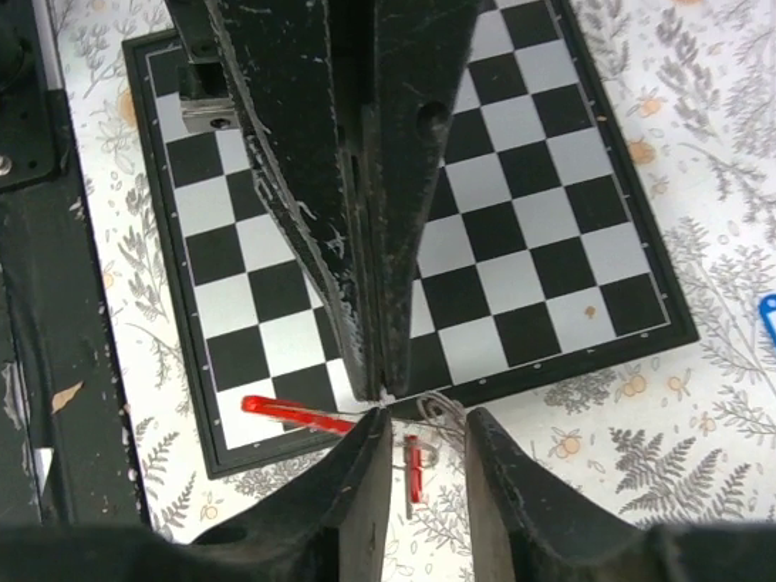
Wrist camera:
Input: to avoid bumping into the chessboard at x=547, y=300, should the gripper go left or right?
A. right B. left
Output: B
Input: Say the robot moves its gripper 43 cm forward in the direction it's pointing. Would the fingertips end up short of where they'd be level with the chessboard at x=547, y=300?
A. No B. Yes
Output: A
